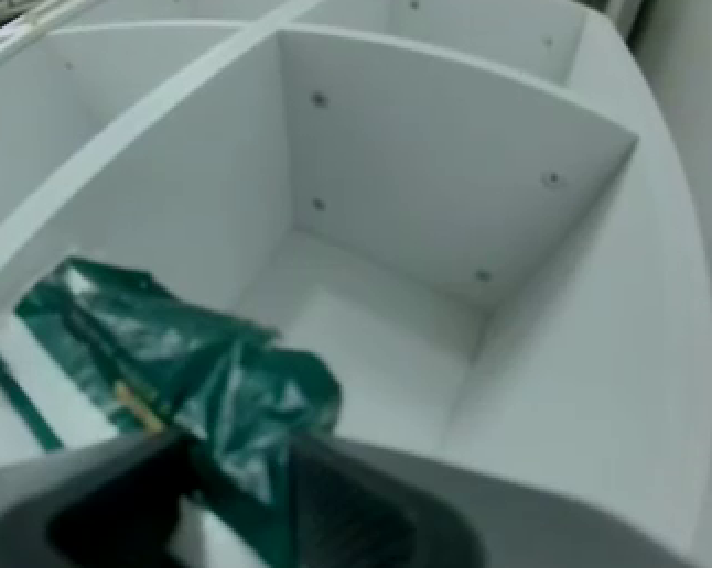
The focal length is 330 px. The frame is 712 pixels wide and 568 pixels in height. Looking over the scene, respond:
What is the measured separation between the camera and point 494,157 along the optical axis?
24.4 centimetres

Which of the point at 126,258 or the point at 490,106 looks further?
the point at 490,106

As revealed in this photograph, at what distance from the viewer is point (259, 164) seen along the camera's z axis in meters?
0.271

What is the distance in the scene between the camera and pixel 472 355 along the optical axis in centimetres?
36.7

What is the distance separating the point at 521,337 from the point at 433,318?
0.384 ft

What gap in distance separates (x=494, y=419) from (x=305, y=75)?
0.974 feet

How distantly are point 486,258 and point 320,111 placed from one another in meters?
0.201

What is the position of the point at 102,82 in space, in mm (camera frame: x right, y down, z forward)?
(-328, -291, 321)

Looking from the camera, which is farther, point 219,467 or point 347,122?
point 347,122

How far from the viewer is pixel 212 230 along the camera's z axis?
0.248 meters

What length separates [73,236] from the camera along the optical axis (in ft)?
0.409

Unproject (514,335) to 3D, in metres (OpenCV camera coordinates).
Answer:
(0.136, 0.043, 0.293)

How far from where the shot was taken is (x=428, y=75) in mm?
213

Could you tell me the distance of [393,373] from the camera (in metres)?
0.347

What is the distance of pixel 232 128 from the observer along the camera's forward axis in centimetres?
21.5

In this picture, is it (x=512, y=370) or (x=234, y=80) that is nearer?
(x=234, y=80)

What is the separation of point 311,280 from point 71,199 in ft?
0.926

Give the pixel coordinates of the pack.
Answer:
(181, 357)
